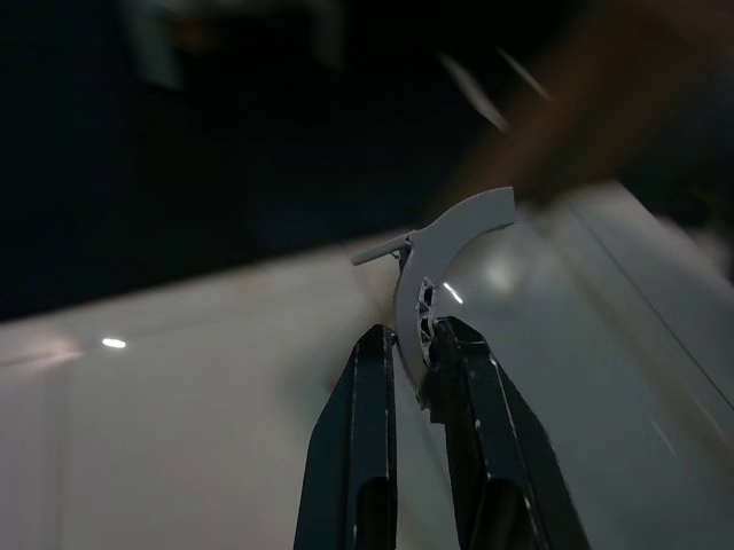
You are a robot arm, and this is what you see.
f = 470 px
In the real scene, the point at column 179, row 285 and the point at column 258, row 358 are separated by 9.5 inches, point to point.
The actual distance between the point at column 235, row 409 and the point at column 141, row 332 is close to 9.8 inches.
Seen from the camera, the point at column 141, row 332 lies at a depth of 35.0 inches.
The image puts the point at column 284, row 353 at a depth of 34.8 inches.
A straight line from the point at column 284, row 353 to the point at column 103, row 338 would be 13.5 inches long.
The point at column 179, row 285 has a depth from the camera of 37.8 inches.
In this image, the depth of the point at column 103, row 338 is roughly 34.6 inches.
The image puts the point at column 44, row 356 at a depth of 33.5 inches.
